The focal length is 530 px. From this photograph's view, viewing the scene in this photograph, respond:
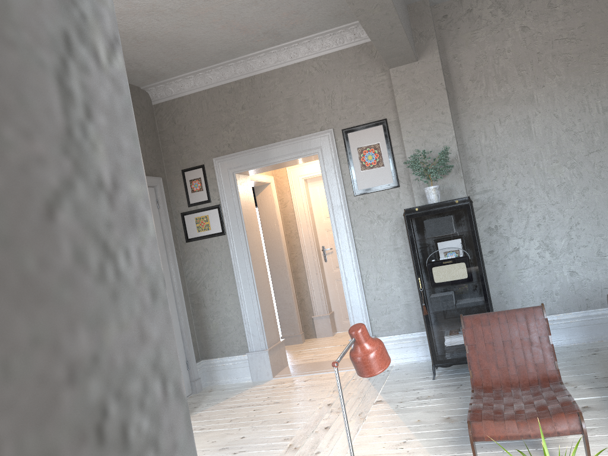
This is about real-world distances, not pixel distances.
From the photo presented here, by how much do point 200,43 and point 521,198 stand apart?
324 cm

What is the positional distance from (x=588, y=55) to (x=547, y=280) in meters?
2.01

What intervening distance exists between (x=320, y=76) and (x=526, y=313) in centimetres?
317

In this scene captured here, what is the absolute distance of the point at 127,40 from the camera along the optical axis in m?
4.45

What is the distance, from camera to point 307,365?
5.74 metres

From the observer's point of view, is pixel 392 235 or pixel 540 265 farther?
pixel 392 235

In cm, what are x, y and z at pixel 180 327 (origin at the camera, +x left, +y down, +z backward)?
(153, 104, -550)

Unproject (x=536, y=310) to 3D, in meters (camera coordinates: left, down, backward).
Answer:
(-1.27, 0.50, -3.19)

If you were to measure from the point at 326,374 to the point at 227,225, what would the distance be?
1855mm

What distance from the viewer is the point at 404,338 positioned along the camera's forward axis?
508 centimetres

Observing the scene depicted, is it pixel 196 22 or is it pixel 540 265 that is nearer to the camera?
pixel 196 22

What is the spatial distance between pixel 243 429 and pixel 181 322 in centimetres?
173

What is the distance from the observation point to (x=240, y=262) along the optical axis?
5.57m

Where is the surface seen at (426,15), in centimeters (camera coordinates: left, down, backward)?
(-90, -193, -476)

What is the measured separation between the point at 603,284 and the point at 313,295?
3751mm

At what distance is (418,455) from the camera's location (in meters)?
3.08

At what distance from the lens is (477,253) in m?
4.31

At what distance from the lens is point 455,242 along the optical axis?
436 centimetres

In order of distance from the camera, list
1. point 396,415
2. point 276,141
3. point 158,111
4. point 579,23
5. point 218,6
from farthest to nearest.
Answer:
1. point 158,111
2. point 276,141
3. point 579,23
4. point 218,6
5. point 396,415

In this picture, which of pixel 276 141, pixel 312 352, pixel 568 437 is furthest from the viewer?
pixel 312 352

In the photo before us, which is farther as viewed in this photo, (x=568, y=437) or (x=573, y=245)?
(x=573, y=245)

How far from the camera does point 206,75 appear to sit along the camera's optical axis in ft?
18.2

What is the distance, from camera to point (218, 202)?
5.63 metres
